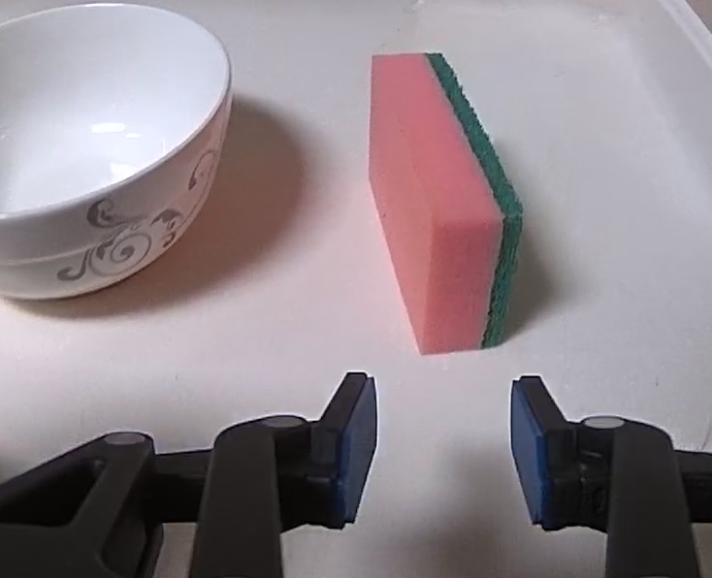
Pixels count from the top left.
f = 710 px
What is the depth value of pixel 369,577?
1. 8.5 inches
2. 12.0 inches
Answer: 1. 8.5 inches
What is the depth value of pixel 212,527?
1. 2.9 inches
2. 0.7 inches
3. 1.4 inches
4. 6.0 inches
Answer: 1. 2.9 inches
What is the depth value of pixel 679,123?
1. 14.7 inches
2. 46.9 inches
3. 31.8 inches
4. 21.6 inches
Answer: 1. 14.7 inches
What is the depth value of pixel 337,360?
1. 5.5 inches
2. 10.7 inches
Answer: 2. 10.7 inches
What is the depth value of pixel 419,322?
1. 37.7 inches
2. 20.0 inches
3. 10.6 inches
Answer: 3. 10.6 inches
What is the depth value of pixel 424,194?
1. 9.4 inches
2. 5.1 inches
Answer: 1. 9.4 inches
